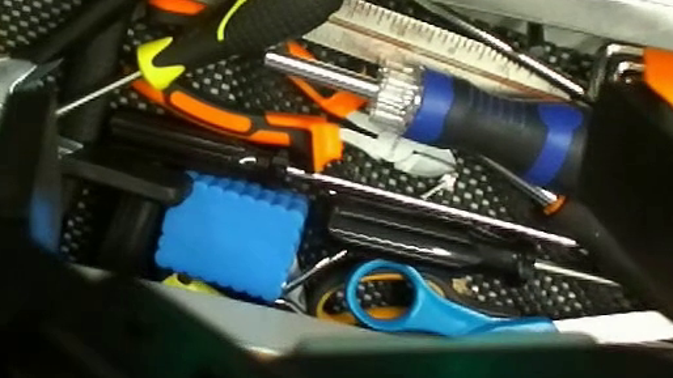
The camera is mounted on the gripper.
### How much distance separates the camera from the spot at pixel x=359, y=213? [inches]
19.3 inches

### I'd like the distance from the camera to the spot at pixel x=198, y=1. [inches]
16.6 inches

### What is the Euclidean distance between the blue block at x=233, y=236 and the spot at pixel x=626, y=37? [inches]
7.7 inches

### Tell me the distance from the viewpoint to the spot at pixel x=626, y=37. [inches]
17.0 inches

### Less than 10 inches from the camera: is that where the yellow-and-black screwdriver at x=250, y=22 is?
no

